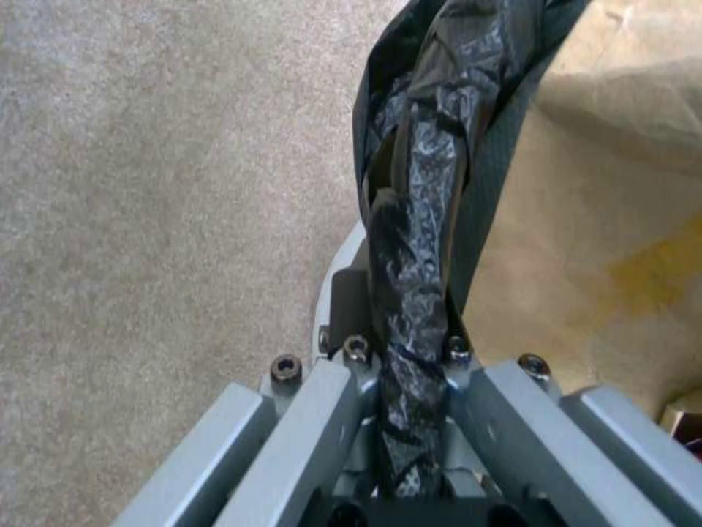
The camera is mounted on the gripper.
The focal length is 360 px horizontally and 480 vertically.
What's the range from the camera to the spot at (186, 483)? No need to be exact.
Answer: approximately 7 cm
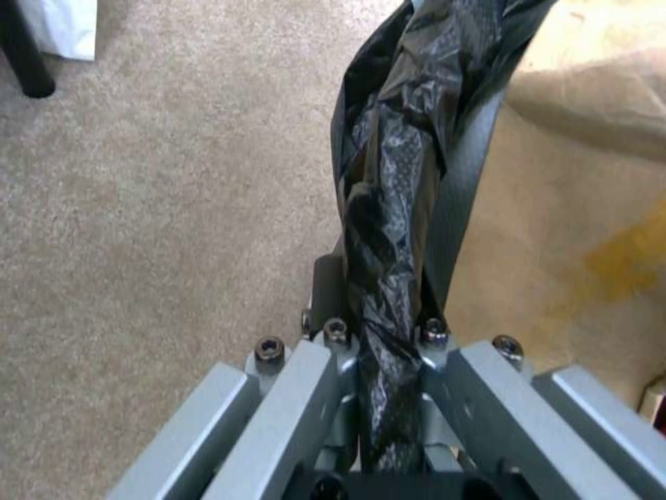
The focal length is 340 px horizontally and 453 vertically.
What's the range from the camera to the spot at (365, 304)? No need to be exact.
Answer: approximately 10 cm
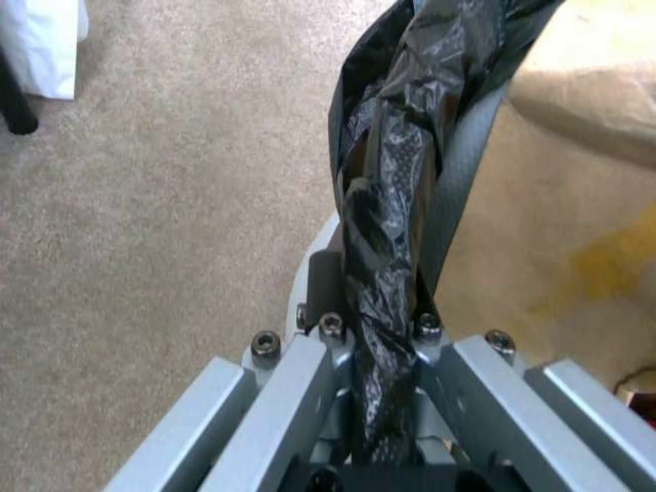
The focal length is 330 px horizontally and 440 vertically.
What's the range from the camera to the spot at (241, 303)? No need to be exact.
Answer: approximately 38 cm
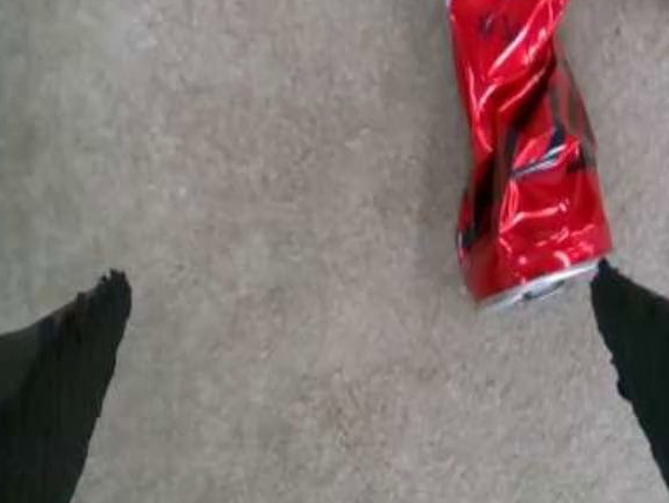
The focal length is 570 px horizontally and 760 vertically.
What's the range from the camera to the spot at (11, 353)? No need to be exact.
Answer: approximately 9 cm
